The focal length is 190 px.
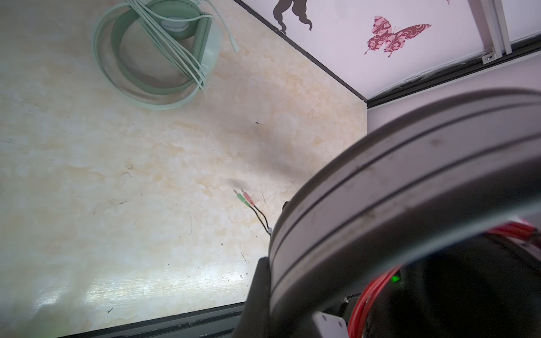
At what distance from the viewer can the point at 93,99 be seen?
1.055ft

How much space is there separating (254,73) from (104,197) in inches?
16.64

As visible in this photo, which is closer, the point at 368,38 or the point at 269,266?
the point at 269,266

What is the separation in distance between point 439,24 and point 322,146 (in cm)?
48.2

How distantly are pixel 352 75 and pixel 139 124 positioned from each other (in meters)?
0.788

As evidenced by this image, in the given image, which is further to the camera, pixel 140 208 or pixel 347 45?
pixel 347 45

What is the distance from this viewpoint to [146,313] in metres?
0.335

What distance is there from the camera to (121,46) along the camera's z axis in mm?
352

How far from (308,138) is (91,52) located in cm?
53.7

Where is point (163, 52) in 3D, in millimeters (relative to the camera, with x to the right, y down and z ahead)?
(-228, -208, 389)

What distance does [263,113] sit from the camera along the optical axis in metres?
0.531

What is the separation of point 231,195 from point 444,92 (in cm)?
85.8

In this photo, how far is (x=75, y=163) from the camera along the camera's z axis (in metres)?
0.302

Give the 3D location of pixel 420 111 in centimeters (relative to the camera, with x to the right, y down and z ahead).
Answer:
(4.3, -1.3, 5.5)

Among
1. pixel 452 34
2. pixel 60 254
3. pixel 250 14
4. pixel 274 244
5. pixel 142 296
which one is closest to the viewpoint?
pixel 274 244

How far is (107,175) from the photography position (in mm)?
323

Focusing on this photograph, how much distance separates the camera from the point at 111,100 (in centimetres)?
33.6

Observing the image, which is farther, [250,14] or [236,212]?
[250,14]

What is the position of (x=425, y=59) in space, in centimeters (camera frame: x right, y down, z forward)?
(56.0, -34.8, 69.8)

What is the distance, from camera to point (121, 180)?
33.3 cm

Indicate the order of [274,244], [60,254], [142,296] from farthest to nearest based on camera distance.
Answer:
[142,296]
[60,254]
[274,244]

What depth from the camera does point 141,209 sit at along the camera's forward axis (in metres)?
0.346

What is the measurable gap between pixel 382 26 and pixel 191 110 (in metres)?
0.630
